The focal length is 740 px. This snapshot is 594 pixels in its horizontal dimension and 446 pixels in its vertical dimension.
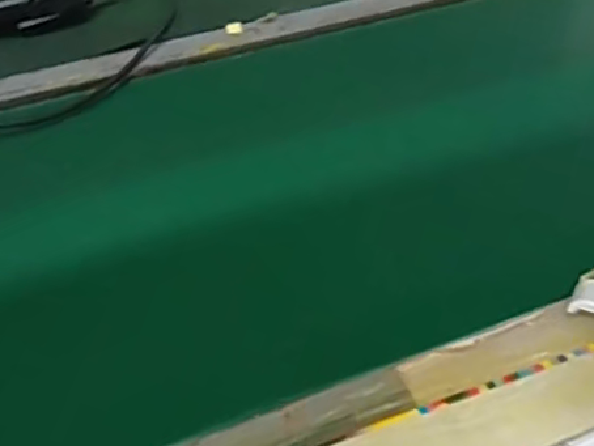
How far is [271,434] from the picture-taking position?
0.46m

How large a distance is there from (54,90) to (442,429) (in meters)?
0.49

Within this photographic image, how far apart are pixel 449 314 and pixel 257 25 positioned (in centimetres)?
36.7

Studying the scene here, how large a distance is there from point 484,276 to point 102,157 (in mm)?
405

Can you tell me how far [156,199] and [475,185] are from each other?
0.33 metres

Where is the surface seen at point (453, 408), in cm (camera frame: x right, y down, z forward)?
(9.5, 11.2, 46.9)

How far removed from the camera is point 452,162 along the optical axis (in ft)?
2.44

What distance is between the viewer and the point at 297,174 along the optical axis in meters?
0.70

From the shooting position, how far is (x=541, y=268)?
0.81 meters

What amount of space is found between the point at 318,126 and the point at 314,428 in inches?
13.37

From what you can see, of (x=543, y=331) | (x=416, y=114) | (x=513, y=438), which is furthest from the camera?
(x=416, y=114)

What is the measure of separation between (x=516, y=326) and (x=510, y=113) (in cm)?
32.1

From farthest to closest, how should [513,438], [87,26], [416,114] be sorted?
[87,26], [416,114], [513,438]

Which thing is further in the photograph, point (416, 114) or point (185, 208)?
point (416, 114)

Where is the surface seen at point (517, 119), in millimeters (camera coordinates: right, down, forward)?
(228, -109, 770)

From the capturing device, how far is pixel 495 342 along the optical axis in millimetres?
507

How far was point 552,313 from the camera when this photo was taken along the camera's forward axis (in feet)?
1.70

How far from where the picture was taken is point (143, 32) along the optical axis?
870mm

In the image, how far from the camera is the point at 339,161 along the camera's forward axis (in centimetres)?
71.4

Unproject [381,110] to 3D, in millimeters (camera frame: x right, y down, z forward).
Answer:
(84, -113, 734)

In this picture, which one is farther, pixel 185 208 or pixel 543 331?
pixel 185 208

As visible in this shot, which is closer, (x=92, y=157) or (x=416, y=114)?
(x=92, y=157)

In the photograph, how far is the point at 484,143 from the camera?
0.76m
